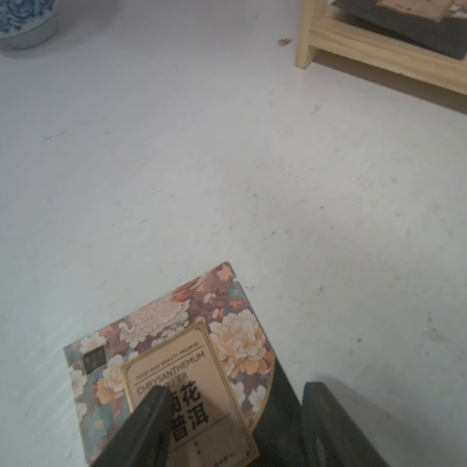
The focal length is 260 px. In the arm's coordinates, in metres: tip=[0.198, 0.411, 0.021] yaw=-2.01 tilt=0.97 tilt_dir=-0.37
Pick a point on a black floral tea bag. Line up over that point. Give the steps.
Black floral tea bag: pixel (178, 343)
Where the gripper would land: (219, 391)
Gap right in the picture ≈ -0.017 m
Gap up in the picture ≈ 0.017 m
Picture right, in the arm's axes = (cos(yaw), sin(yaw)) = (cos(-2.01), sin(-2.01)) = (-0.425, -0.905)
Picture up, in the arm's axes = (-sin(yaw), cos(yaw)) = (0.905, -0.425)
Move = gap right × picture right + gap up × picture up = -0.017 × (-0.425, -0.905) + 0.017 × (0.905, -0.425) = (0.023, 0.008) m
Target = tip + move = (0.198, 0.411) + (0.023, 0.008) = (0.221, 0.419) m
Distance to move = √(0.023² + 0.008²) = 0.024 m
Lined up before moving (within 0.02 m)? 0.024 ≥ 0.02, so no
